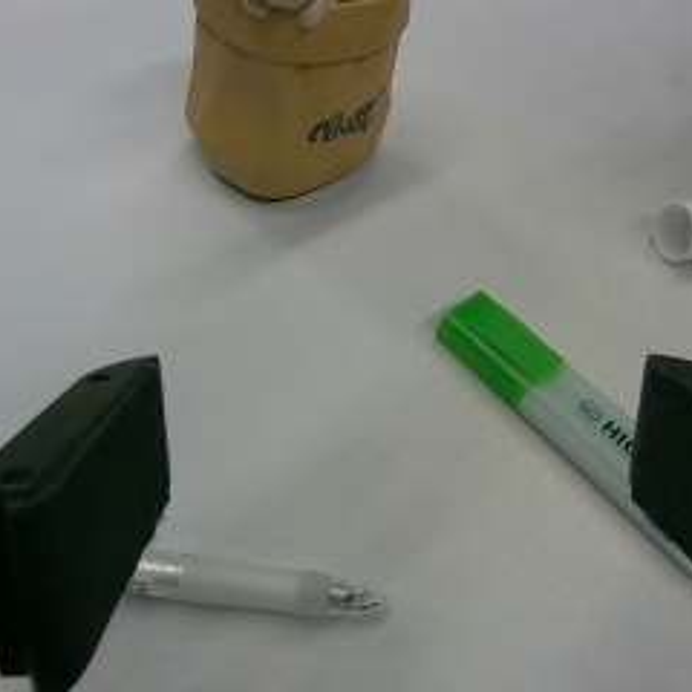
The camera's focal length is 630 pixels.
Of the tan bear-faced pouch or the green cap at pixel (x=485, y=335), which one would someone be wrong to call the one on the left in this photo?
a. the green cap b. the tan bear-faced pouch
a. the green cap
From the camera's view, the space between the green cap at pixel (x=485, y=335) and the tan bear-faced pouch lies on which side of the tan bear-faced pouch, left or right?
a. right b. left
a. right
